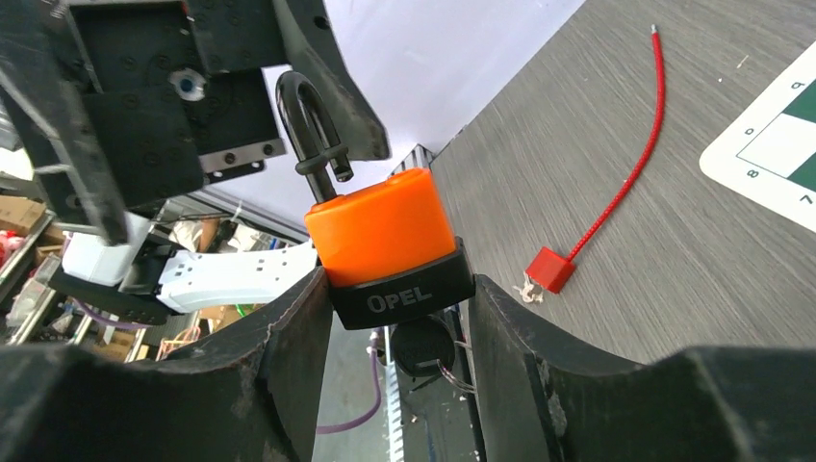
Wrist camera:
[INFO] the black shackle side relative to gripper (left/right): Left.
[INFO] lateral correction for the padlock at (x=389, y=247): Left by 3 mm.
[INFO] end effector to the black shackle axial: 25 mm.
